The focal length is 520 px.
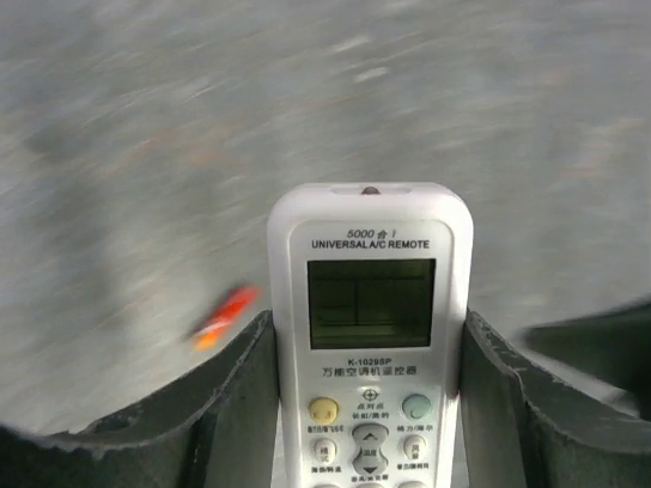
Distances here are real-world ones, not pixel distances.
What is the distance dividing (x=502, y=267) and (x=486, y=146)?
0.358ft

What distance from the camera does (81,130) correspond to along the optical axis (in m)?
0.258

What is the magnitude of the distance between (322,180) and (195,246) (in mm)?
92

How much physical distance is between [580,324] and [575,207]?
28.1 cm

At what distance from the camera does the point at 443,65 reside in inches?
15.36

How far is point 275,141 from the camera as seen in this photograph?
1.037ft

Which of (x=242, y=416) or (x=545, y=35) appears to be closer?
(x=242, y=416)

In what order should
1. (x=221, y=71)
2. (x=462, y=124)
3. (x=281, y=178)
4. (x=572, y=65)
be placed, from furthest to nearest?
(x=572, y=65)
(x=462, y=124)
(x=281, y=178)
(x=221, y=71)

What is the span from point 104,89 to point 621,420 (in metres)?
0.263

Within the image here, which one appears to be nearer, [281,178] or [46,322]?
[46,322]

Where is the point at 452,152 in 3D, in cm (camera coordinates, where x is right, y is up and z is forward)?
(10.2, 7.3, 40.3)

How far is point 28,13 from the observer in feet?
0.799

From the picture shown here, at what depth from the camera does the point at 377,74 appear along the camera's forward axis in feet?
1.167

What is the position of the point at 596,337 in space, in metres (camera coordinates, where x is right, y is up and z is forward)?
(0.152, -0.053, 0.273)

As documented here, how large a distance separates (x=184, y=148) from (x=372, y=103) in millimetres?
135

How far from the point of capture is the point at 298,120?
0.323m

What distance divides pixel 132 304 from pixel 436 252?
203 millimetres

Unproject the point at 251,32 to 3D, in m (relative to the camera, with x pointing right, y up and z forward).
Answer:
(-0.041, 0.121, 0.303)

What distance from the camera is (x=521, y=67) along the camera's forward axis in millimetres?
444

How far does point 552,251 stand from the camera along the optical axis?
0.495m

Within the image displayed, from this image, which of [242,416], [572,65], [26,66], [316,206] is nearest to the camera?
[242,416]

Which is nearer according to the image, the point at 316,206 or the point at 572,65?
the point at 316,206

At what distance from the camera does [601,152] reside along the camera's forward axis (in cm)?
53.7
